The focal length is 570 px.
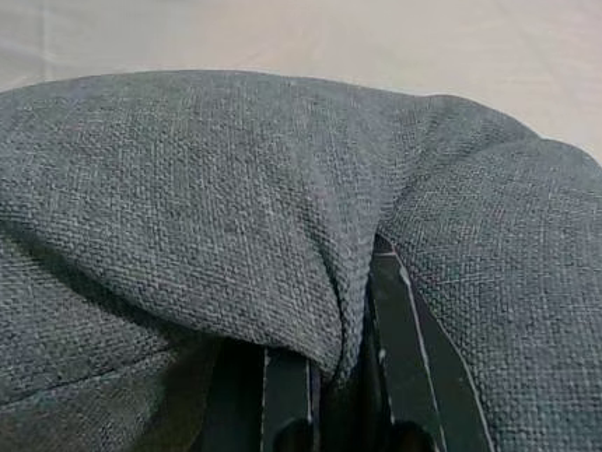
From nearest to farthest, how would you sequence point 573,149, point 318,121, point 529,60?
point 318,121, point 573,149, point 529,60

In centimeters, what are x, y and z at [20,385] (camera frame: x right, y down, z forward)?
(-3.7, 2.1, 7.6)

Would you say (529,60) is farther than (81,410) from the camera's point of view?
Yes

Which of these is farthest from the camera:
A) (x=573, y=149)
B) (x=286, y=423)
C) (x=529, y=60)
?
(x=529, y=60)

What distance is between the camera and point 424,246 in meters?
0.100

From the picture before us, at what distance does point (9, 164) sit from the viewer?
8.2 centimetres

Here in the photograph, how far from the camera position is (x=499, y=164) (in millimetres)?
120

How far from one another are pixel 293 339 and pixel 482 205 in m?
0.052

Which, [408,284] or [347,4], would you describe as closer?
[408,284]

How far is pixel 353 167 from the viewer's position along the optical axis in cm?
9.6

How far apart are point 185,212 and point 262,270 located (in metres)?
0.013

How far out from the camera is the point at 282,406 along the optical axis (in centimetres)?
6.8

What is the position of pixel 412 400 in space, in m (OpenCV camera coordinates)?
(0.013, 0.020, 0.068)

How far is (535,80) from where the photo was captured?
62.9 centimetres

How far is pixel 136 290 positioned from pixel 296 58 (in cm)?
56.2

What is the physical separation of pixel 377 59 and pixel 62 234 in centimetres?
58.3

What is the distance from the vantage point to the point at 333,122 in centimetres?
10.4

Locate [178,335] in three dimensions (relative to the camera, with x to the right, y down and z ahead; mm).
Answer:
(-17, 15, 79)

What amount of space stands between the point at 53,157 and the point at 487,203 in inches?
2.97

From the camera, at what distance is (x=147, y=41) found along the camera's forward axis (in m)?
0.604

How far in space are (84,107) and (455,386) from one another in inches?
2.82

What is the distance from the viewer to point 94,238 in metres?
0.075
